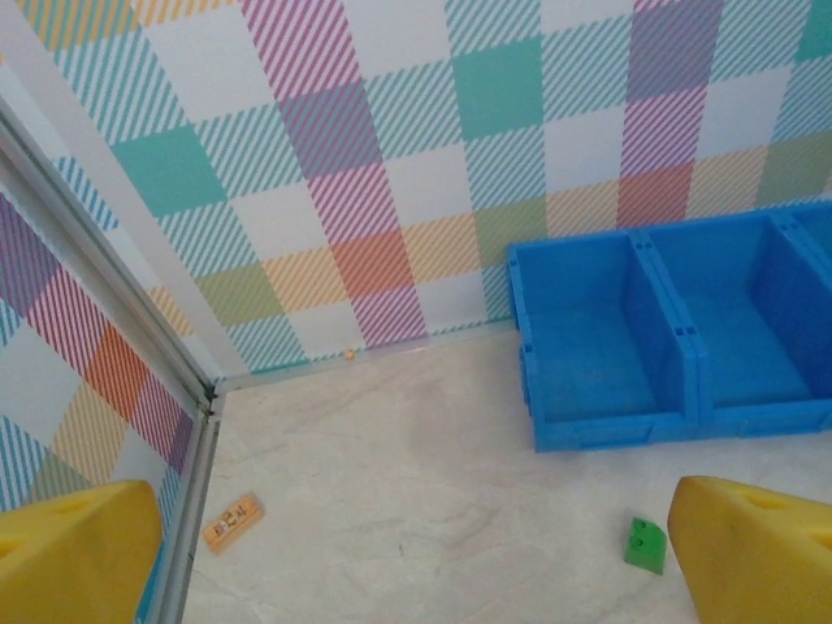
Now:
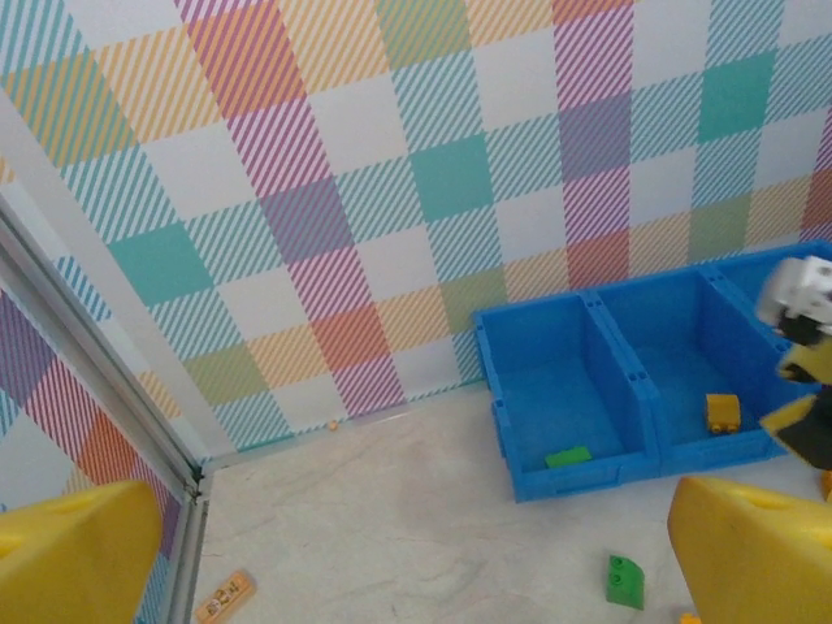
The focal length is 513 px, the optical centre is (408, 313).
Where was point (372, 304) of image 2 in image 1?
[398, 230]
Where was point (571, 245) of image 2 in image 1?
[625, 177]
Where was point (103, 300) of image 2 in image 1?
[109, 208]
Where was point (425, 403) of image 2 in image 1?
[447, 339]
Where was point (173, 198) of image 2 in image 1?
[181, 95]
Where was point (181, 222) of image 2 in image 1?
[191, 125]
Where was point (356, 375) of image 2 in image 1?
[377, 304]
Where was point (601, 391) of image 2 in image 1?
[639, 342]
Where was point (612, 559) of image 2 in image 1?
[636, 521]
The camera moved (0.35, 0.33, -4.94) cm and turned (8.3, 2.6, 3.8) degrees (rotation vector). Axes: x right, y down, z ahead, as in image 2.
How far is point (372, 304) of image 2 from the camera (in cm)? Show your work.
In image 1: (398, 230)
Lens distortion: small
Corrected for the turn = (398, 230) rotated by (-8.3, -2.6, -3.8) degrees = (372, 306)
Parallax in y = 306 - 304 = 2 px, too small to triangulate
Depth by eye ≈ 66.5 cm
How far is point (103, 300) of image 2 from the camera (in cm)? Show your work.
In image 1: (109, 208)
Lens distortion: small
Corrected for the turn = (109, 208) rotated by (-8.3, -2.6, -3.8) degrees = (78, 303)
Parallax in x = 78 - 103 = -25 px
Pixels from centre = 78 - 408 = -330 px
Depth = (focal length * move right - pixels from centre * move ahead) / parallax = (513 * 0.35 - (-330) * (-4.94)) / (-25) = (179.55 - 1630.2) / (-25) = -1450.65 / (-25) = 58.0 cm
